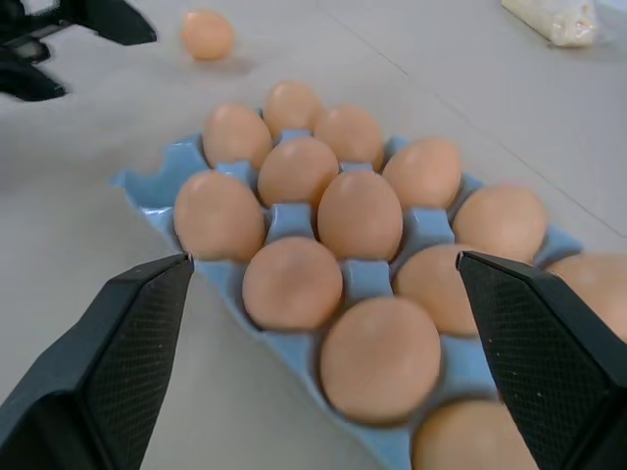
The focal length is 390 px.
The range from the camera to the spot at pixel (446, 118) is thirty-three centimetres.
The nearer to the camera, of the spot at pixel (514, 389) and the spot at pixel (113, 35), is the spot at pixel (514, 389).
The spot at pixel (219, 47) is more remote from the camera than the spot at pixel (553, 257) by seventeen centimetres.
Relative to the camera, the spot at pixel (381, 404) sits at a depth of thirteen centimetres.
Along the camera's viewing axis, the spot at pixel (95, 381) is six centimetres out.
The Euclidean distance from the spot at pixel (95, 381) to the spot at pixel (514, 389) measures eight centimetres.
